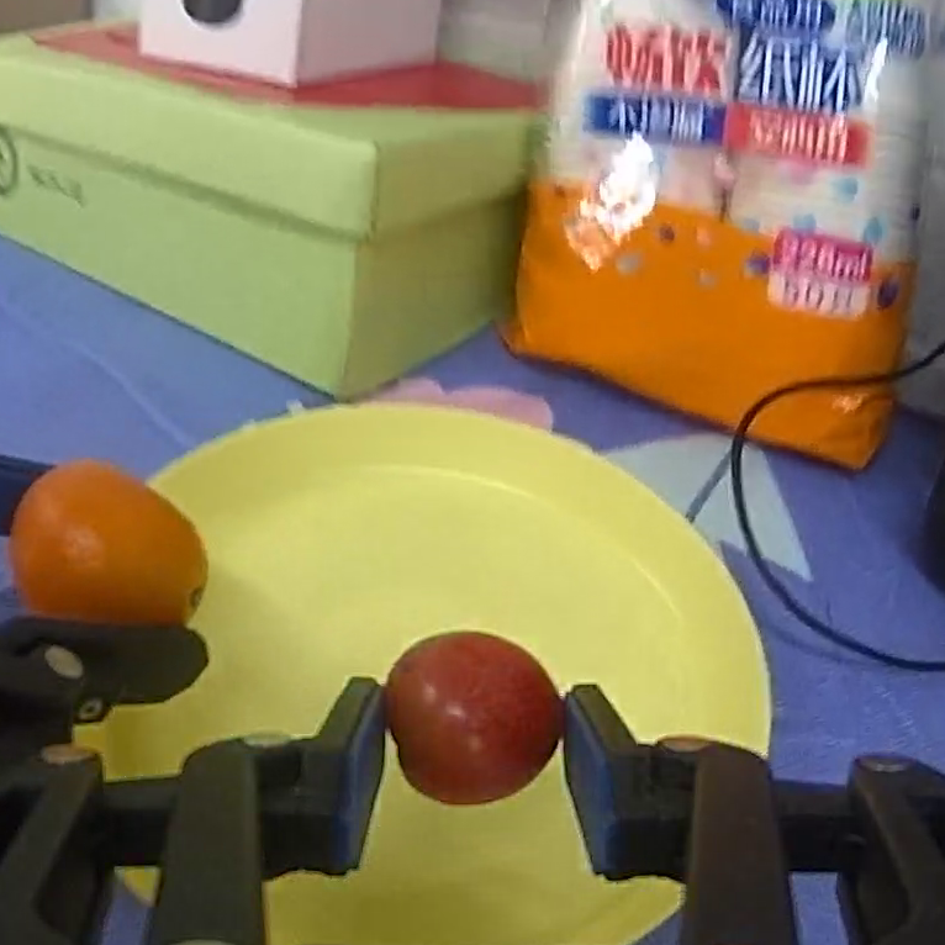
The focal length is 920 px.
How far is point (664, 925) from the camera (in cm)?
18.6
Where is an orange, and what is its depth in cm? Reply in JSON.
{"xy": [100, 548], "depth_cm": 18.4}
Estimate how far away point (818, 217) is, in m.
0.281
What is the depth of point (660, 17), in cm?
27.9
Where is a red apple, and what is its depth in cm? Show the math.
Position in the image: (470, 709)
Edge pixels: (451, 633), (499, 800)
Span in pixels = √((499 − 451)² + (800 − 633)²) = 174 px
Actual span ≈ 2.6 cm
Distance from the camera = focal length × actual span / span in pixels = 920 × 2.6 / 174 = 13.7 cm
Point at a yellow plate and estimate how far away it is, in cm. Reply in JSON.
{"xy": [360, 531], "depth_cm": 27.8}
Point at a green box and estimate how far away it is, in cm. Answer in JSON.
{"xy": [339, 247], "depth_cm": 29.3}
